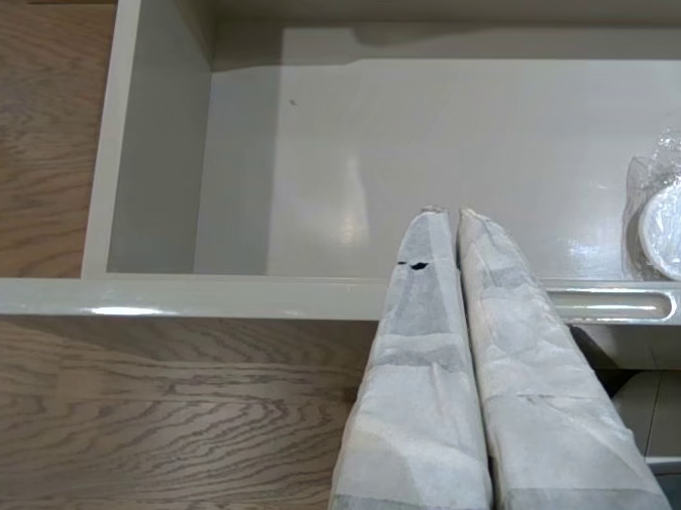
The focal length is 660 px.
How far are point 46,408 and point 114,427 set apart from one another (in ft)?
0.336

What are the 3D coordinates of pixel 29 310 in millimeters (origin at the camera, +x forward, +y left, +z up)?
(342, 154, -28)

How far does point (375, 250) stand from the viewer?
54.8 centimetres

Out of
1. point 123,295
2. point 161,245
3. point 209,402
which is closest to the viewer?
point 123,295

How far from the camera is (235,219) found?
568 mm

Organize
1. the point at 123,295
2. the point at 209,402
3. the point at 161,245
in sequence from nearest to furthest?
the point at 123,295, the point at 161,245, the point at 209,402

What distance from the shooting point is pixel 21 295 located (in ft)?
1.130

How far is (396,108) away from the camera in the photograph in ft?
1.906

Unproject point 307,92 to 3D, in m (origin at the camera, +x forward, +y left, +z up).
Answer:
(0.594, 0.028, 0.145)

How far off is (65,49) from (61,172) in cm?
21.8

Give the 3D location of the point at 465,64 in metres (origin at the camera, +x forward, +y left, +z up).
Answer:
(0.585, -0.113, 0.171)

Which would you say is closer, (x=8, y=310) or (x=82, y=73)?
(x=8, y=310)

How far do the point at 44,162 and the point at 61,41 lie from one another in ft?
0.706

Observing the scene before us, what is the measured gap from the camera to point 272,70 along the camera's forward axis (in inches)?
23.72

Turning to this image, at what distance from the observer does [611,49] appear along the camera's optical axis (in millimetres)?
574

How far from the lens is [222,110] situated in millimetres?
597

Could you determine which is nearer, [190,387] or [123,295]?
[123,295]

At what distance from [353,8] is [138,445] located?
653 millimetres

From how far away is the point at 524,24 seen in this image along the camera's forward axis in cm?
58.4

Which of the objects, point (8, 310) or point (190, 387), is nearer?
point (8, 310)

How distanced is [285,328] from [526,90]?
0.352 m

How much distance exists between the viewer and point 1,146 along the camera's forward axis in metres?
1.077

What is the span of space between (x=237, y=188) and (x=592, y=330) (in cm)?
34.6
